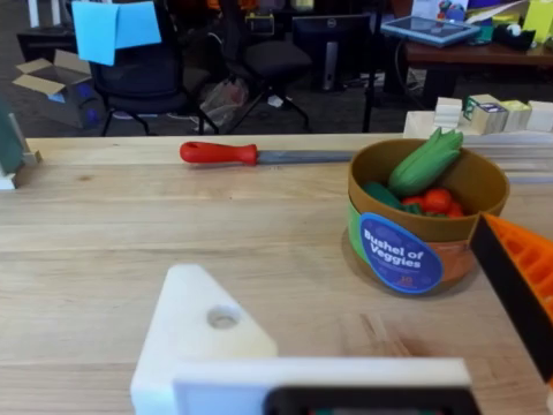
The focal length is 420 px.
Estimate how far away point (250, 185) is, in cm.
54.8
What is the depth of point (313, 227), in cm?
47.2
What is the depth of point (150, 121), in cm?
283.5
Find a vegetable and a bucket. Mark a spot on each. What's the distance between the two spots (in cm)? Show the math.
Vegetable: pixel (425, 163), depth ~ 40.3 cm
Bucket: pixel (475, 180), depth ~ 40.9 cm
Gap across the image ~ 5.3 cm
Depth gap = 40.9 - 40.3 = 0.6 cm
Straight-line distance = sqrt(gap across the image**2 + depth gap**2) = sqrt(5.3**2 + 0.6**2) = 5.3 cm
